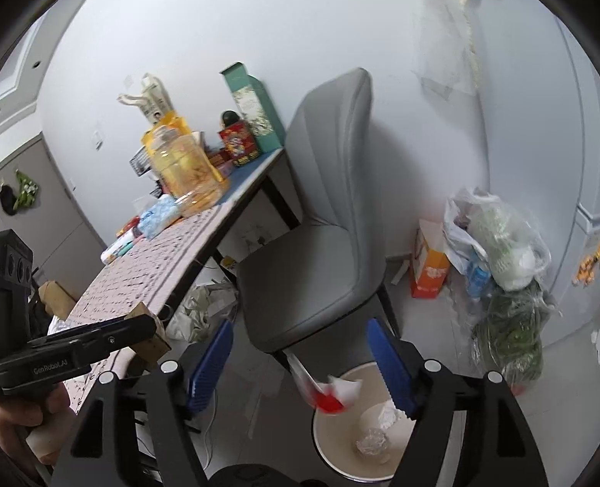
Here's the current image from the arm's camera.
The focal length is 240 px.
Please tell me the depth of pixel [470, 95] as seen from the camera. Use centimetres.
53.1 cm
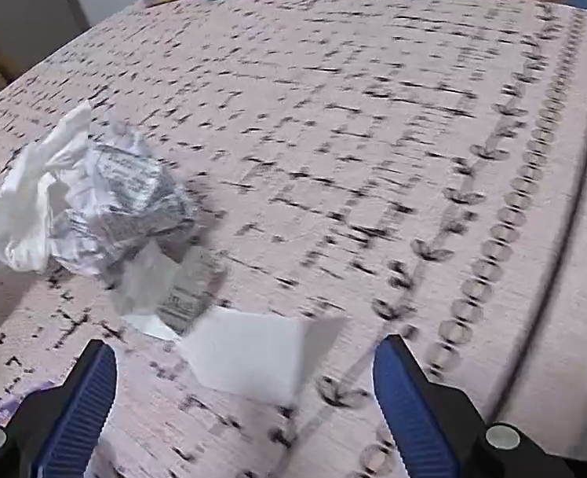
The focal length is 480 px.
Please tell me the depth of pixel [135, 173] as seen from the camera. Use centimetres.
22.2 cm
